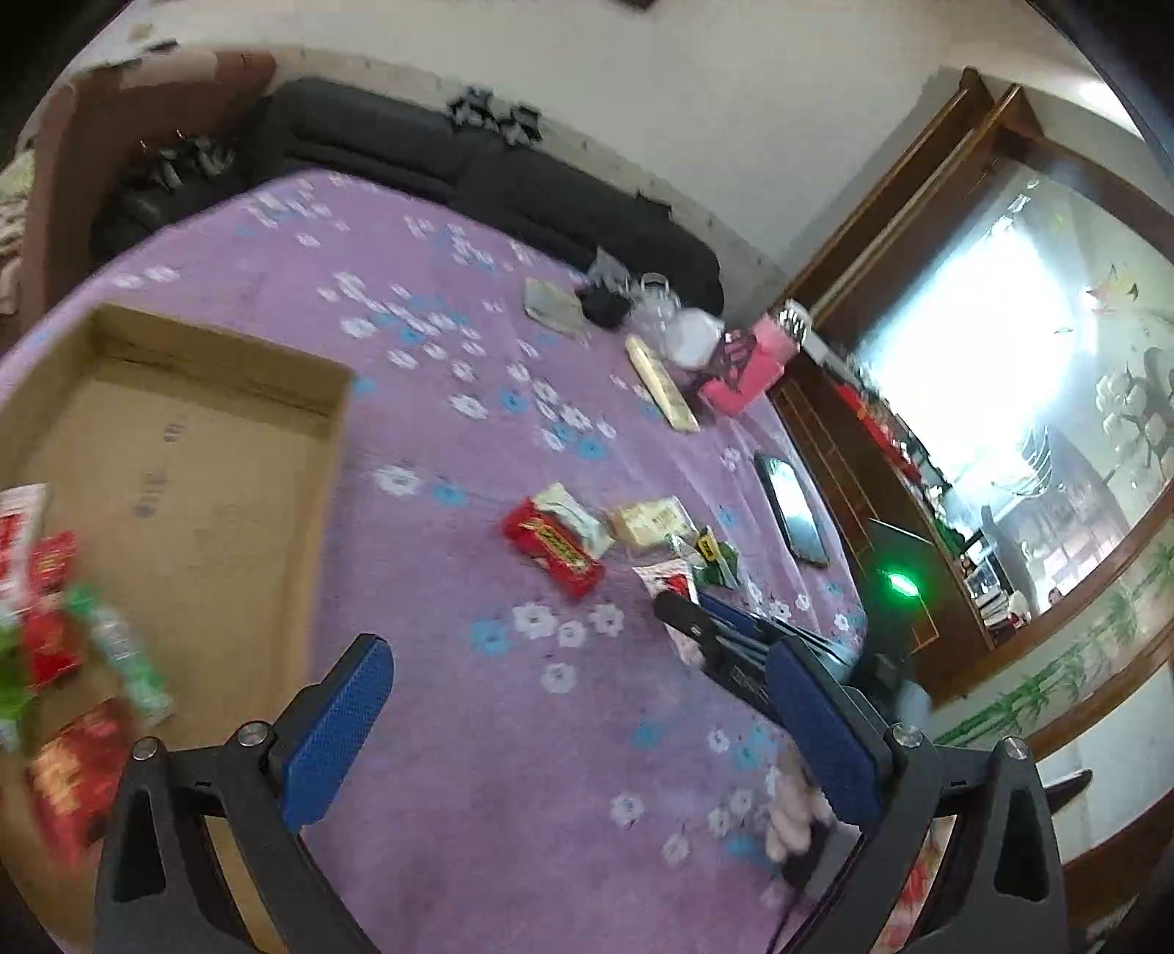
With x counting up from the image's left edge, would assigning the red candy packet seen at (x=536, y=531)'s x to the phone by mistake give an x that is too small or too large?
Too small
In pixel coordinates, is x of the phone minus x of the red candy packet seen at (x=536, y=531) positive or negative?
Positive
